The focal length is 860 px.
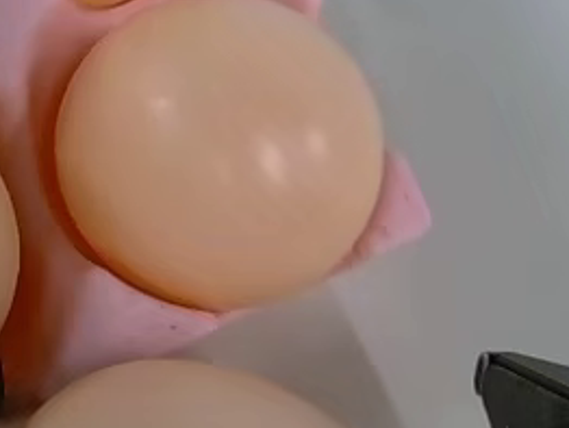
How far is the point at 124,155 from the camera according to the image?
9.2 cm

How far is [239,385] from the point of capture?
3.41 inches

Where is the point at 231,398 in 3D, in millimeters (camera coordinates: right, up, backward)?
(-5, -19, -85)

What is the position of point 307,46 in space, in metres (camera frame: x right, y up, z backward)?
(0.002, 0.018, -0.100)

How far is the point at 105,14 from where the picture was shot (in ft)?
0.363

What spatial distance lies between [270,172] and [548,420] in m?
0.038

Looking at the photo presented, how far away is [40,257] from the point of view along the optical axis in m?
0.096

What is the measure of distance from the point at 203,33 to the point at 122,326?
0.033 meters

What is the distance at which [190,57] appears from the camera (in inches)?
3.67

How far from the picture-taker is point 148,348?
94mm

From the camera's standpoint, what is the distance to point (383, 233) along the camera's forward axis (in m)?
0.118

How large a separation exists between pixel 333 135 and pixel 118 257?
0.028 meters

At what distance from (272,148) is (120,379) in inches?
1.15

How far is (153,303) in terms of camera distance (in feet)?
0.308

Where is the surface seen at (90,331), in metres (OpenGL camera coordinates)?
(-0.022, -0.013, -0.093)

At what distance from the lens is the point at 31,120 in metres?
0.101

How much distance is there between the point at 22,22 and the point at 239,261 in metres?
0.038
